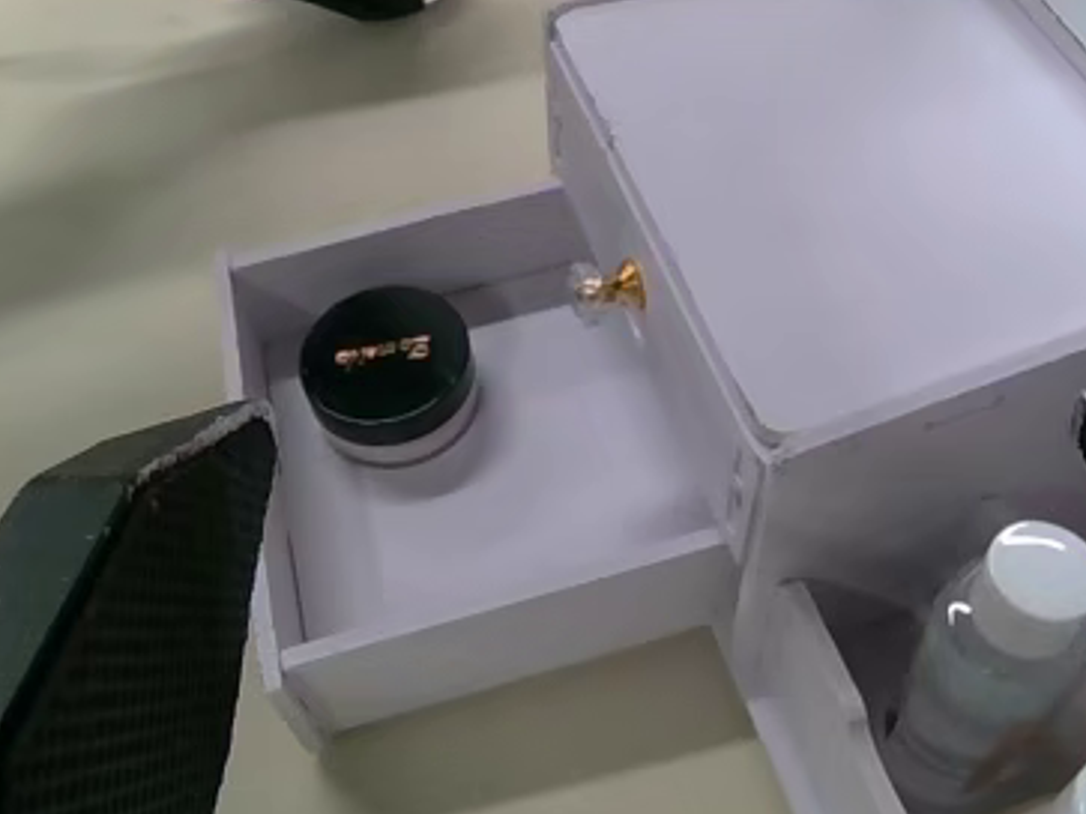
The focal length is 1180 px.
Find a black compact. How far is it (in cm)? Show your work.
Position in the image: (390, 390)
Edge pixels: (372, 292), (406, 462)
Span in the image = √((406 - 372)² + (462 - 292)²) = 173 px
Real span ≈ 5.4 cm
Depth = focal length · real span / span in the image = 1180 · 5.4 / 173 = 36.8 cm
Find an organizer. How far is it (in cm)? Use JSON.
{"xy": [982, 145], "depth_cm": 29.8}
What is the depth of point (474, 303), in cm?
39.5
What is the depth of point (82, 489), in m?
0.074
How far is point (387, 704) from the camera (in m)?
0.316
